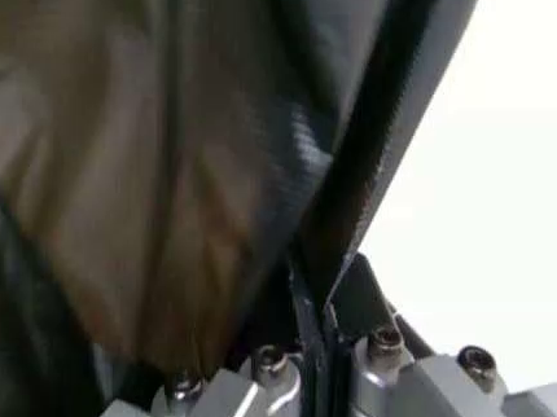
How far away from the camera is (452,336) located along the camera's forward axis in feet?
1.716

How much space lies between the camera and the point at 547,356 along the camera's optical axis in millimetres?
467

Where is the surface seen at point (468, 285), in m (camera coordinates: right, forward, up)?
(0.216, 0.495, -0.067)

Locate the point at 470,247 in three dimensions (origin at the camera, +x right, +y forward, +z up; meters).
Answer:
(0.210, 0.477, -0.033)

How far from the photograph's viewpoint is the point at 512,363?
49.3 centimetres

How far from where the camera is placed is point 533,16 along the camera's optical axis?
1.226 ft

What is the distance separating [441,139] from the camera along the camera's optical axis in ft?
1.497

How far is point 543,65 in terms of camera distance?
1.250 feet

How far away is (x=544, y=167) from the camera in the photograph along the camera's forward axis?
40.7 centimetres

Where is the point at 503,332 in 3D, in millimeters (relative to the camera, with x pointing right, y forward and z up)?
(252, 488, -105)

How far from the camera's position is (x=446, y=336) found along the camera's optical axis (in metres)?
0.530

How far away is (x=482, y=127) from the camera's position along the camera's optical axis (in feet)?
1.404
